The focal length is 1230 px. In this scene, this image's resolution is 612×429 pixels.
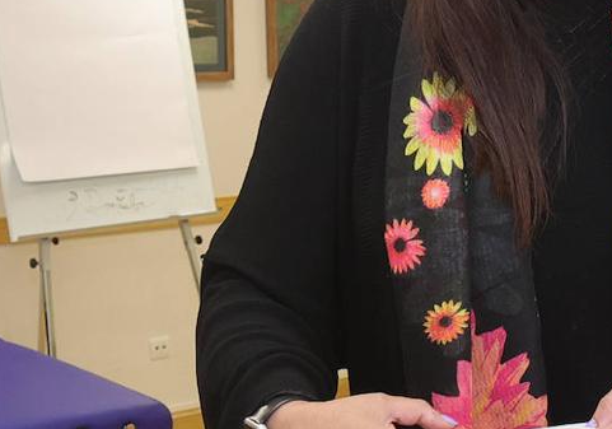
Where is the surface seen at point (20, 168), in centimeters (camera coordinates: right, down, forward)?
(-79, -13, 350)

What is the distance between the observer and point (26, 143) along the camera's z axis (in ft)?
11.6

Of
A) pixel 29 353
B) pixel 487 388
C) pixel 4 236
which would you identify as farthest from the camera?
pixel 4 236

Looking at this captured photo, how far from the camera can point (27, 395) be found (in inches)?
115

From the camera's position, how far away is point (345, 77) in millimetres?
1027

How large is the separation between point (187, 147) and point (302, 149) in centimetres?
287

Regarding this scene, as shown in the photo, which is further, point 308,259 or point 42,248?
point 42,248

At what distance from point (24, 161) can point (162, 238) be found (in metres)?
1.17

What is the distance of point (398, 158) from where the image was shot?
3.23 feet

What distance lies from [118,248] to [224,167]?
1.80 ft

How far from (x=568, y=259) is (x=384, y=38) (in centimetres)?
24

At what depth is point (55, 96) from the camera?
3612 millimetres

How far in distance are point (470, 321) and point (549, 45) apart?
0.23 meters

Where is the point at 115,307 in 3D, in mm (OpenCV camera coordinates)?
(-688, 334, 4546)

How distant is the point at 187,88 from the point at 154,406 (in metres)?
1.31

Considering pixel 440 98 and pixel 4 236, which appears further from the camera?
pixel 4 236

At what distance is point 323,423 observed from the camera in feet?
2.79

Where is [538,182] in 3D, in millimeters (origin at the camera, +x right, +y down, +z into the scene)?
(180, -25, 943)

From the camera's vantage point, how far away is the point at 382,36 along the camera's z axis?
102 centimetres

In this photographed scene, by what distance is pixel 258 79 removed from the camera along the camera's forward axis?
4828 millimetres

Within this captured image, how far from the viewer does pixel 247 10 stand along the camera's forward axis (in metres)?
4.75

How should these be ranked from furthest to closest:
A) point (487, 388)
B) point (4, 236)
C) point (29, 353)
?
point (4, 236) > point (29, 353) > point (487, 388)

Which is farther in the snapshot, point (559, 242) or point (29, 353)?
point (29, 353)
